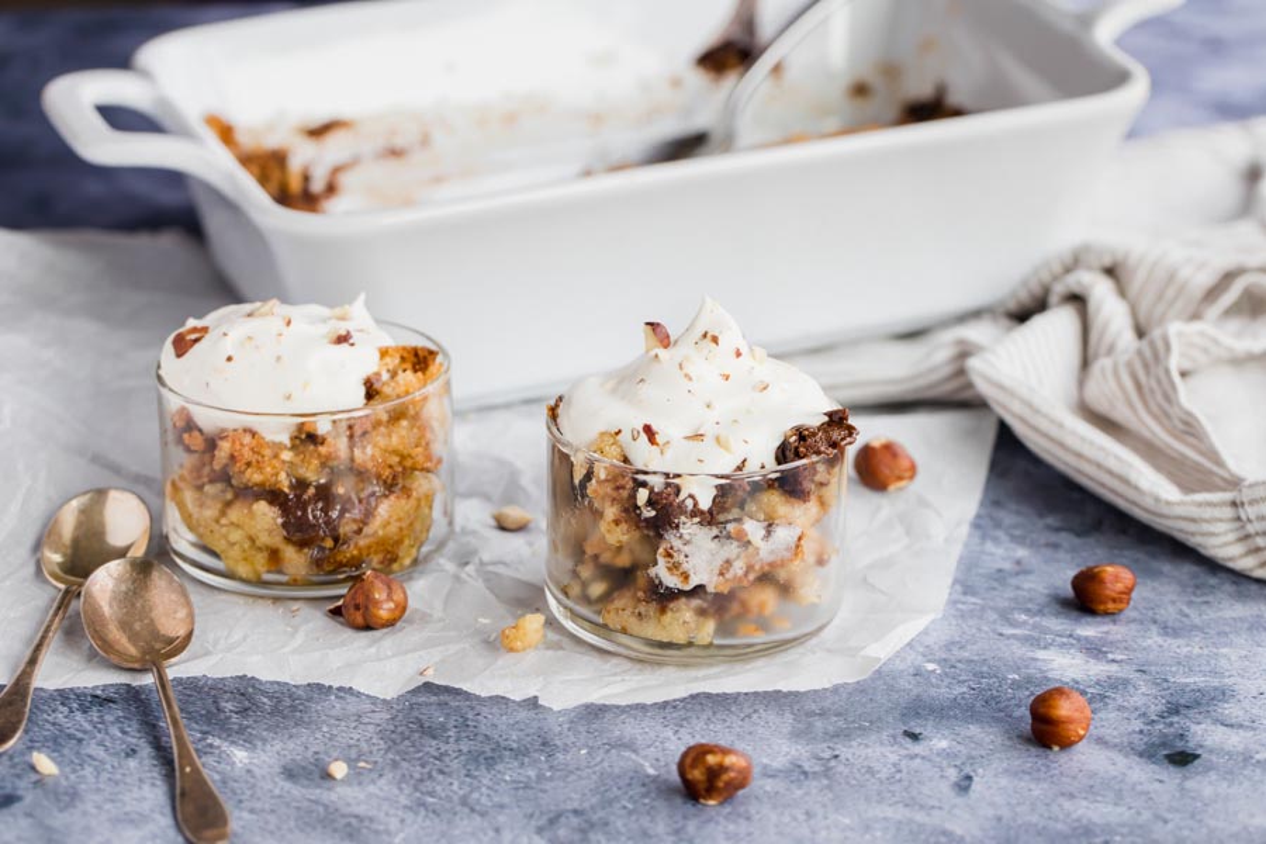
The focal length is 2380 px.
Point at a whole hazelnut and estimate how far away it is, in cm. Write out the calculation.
Location: (373, 602)
Endpoints: (329, 614), (408, 594)
Span in the image = √((408 - 329)² + (614 - 594)²) = 81 px
Real span ≈ 1.9 cm
Distance = focal length · real span / span in the image = 2380 · 1.9 / 81 = 55.8 cm
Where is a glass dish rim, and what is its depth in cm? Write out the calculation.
Location: (684, 474)
Endpoints: (552, 440), (841, 460)
Span in the image = √((841 - 552)² + (460 - 440)²) = 290 px
Real span ≈ 6.8 cm
Distance = focal length · real span / span in the image = 2380 · 6.8 / 290 = 55.8 cm
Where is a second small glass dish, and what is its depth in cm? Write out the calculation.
Location: (692, 554)
Endpoints: (549, 549), (844, 563)
Span in the image = √((844 - 549)² + (563 - 549)²) = 295 px
Real span ≈ 6.8 cm
Distance = focal length · real span / span in the image = 2380 · 6.8 / 295 = 54.9 cm
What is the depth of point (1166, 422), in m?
0.645
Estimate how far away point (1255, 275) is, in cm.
69.7
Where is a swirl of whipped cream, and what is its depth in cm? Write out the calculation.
Location: (695, 403)
Endpoints: (557, 417), (836, 403)
Span in the image = √((836 - 557)² + (417 - 403)²) = 279 px
Real span ≈ 6.5 cm
Distance = focal length · real span / span in the image = 2380 · 6.5 / 279 = 55.4 cm
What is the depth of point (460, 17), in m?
0.793
